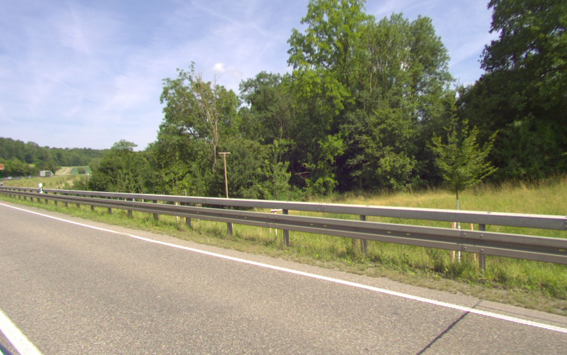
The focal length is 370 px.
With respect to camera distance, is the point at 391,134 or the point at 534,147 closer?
the point at 534,147

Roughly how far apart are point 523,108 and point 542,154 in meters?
4.14

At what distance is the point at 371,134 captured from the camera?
39.2 metres

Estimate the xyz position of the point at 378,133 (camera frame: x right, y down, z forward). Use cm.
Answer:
(838, -375, 3219)

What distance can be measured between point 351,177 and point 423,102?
13.5 meters

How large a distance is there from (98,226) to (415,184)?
2574cm

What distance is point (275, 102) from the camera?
58.1 metres

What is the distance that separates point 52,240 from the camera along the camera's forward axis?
31.0 ft

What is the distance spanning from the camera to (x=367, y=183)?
1360 inches

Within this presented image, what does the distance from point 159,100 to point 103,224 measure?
39.9 m

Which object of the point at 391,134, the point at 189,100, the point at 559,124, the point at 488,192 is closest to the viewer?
the point at 488,192

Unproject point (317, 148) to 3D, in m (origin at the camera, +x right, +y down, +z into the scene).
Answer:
(3.70, -3.06, 40.51)

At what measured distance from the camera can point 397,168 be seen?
30570 millimetres

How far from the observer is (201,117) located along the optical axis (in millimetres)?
44625

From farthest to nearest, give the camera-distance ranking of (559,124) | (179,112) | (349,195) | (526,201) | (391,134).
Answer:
(179,112) > (349,195) > (391,134) > (559,124) > (526,201)

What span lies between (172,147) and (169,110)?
236 inches

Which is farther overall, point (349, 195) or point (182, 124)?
point (182, 124)

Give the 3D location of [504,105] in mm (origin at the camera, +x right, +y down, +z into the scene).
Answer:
(18780, -5955, 30753)

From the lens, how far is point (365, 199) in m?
33.1

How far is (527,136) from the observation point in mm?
25833

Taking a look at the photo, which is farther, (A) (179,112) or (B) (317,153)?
(A) (179,112)

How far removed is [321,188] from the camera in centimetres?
3861

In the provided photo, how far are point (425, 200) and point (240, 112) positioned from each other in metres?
44.6
